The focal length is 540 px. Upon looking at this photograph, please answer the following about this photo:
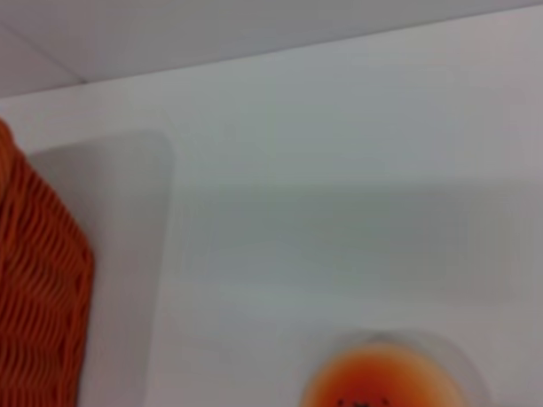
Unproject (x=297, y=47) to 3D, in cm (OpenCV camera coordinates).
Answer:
(1.5, -9.1, 31.3)

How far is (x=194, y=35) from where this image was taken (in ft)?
1.034

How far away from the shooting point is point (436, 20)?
0.908 feet

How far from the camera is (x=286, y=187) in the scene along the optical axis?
0.956ft

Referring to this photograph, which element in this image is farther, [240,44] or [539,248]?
[240,44]

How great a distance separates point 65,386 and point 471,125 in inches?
10.09

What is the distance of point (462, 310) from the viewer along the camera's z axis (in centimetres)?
23.0

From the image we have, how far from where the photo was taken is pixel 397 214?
0.843ft

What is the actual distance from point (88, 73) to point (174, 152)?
0.095 metres

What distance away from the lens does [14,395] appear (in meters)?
0.265

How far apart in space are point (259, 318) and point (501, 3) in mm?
195

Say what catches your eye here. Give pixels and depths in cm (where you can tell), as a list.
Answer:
- basket (36,293): 28.4 cm
- pastry (382,391)

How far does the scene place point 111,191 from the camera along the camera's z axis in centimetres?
35.3

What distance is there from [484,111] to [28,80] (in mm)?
315

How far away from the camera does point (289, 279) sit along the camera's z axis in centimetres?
27.4

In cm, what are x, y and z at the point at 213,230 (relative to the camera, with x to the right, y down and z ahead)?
(-3.3, 1.6, 30.6)

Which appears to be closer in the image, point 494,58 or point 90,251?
point 494,58
